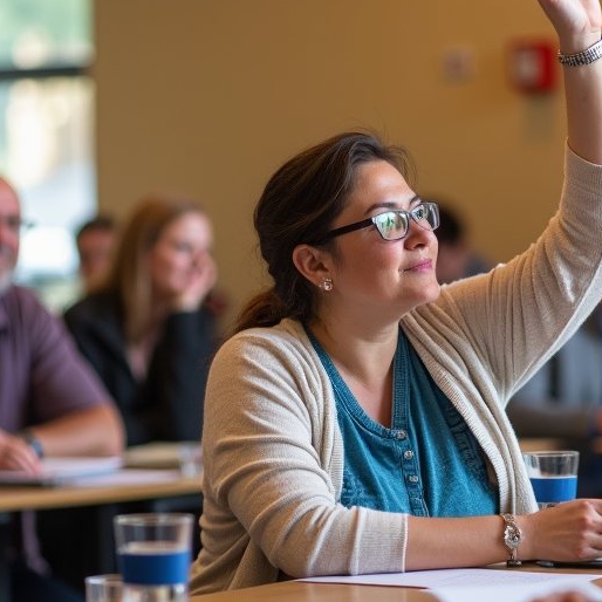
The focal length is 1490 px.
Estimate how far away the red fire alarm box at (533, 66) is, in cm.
627.0
